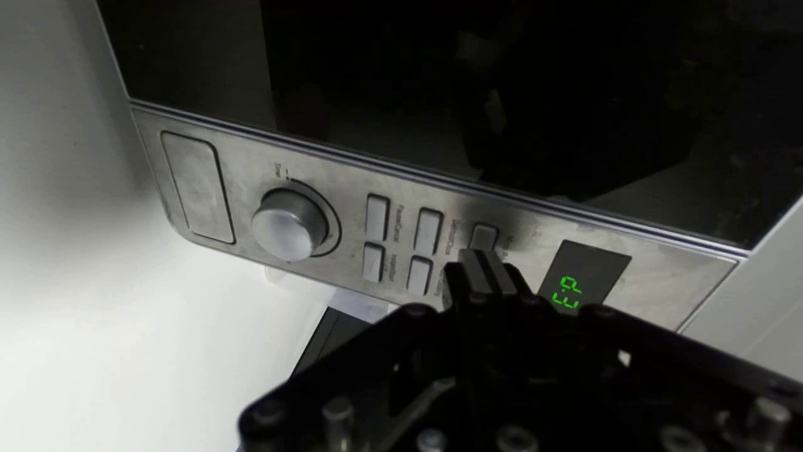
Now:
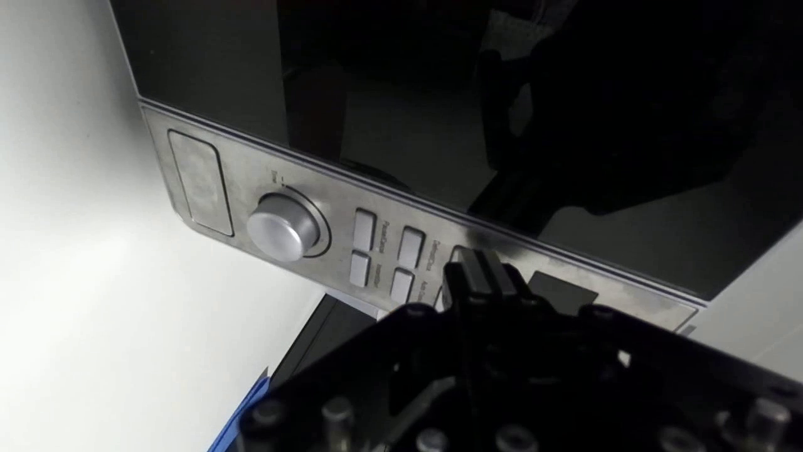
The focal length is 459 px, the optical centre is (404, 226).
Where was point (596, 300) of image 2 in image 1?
[628, 266]
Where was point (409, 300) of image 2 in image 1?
[426, 291]
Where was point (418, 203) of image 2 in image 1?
[434, 180]
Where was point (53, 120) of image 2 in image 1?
[36, 128]
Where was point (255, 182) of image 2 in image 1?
[257, 178]
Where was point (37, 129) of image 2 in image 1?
[21, 139]
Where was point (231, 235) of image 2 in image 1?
[232, 242]
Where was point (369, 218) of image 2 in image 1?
[382, 204]
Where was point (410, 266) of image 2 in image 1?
[428, 252]
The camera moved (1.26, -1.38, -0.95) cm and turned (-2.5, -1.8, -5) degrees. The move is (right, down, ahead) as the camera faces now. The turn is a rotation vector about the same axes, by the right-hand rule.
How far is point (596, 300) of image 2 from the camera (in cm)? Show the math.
In image 1: (628, 266)
Lens distortion: small
Without the rotation = (628, 266) rotated by (2.5, 1.8, 5) degrees = (642, 267)
Shift in x = 642 - 596 = 46 px
Pixels from centre = 642 - 404 = 238 px
Depth = (focal length * move right - pixels from centre * move ahead) / shift = (459 * 1.26 - 238 * (-0.95)) / 46 = (578.34 - (-226.1)) / 46 = 804.44 / 46 = 17.5 cm
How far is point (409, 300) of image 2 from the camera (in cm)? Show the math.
In image 1: (426, 291)
Lens distortion: small
Without the rotation = (426, 291) rotated by (2.5, 1.8, 5) degrees = (435, 273)
Shift in y = 273 - 300 = -27 px
Pixels from centre = 273 - 226 = 47 px
Depth = (focal length * move down - pixels from centre * move ahead) / shift = (459 * (-1.38) - 47 * (-0.95)) / (-27) = (-633.42 - (-44.65)) / (-27) = -588.77 / (-27) = 21.8 cm
